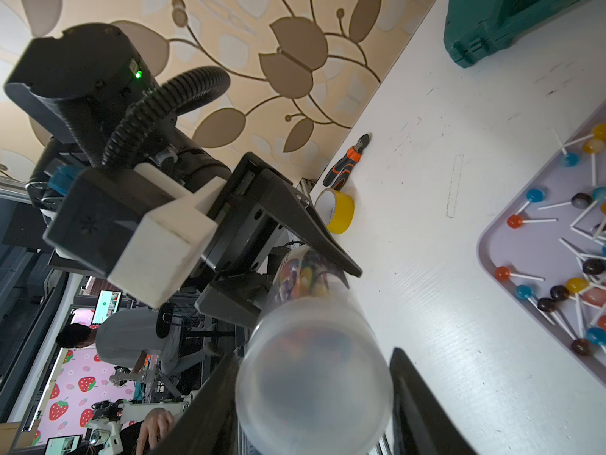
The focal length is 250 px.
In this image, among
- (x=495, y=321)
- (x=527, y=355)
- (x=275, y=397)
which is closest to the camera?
(x=275, y=397)

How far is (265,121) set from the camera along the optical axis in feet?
2.13

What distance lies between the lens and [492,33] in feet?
1.06

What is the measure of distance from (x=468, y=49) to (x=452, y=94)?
5.7cm

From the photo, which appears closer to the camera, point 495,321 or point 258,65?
point 495,321

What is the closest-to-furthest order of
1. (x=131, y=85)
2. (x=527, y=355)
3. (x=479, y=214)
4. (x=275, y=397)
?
(x=275, y=397) < (x=131, y=85) < (x=527, y=355) < (x=479, y=214)

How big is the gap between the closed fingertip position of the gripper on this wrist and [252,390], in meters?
0.03

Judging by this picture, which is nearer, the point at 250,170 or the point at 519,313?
the point at 250,170

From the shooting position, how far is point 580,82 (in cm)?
26.5

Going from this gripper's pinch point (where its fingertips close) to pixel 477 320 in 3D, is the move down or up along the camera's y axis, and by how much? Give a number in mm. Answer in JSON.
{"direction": "down", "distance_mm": 55}

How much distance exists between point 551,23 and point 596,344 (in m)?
0.34

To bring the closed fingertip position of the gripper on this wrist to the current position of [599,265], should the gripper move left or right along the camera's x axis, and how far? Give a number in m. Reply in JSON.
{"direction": "right", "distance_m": 0.263}

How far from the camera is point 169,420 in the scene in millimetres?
896

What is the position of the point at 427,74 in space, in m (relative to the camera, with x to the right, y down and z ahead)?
(0.220, -0.250, 0.440)

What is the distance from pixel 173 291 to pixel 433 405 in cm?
8.4

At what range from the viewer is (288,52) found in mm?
554

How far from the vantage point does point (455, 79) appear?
39.3 centimetres

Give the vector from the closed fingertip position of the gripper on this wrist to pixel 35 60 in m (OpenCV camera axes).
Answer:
(-0.163, -0.142, 0.058)

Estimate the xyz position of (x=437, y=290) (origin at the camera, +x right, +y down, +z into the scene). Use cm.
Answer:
(18.9, 8.1, 35.7)

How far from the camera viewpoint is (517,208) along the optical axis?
11.42 inches

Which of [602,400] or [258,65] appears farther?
[258,65]

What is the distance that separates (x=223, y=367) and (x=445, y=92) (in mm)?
477

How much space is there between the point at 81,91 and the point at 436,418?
220 millimetres

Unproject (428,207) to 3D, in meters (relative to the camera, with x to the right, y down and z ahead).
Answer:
(0.195, -0.029, 0.392)

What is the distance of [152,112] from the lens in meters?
0.10

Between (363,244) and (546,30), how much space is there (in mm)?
367

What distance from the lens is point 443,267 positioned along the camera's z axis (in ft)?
1.16
